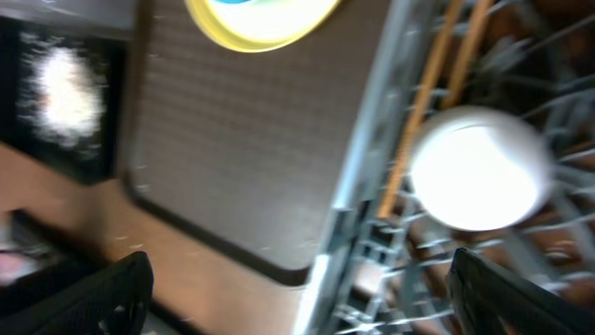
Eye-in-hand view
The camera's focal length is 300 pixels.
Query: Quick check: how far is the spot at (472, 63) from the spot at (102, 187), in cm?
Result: 47.1
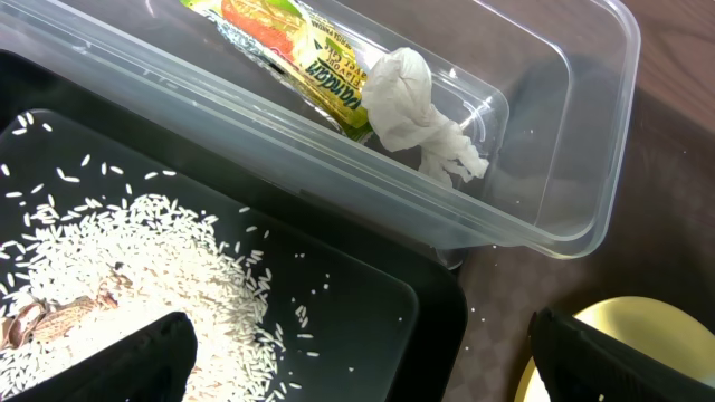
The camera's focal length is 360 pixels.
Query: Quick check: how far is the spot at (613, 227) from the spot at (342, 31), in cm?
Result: 24.3
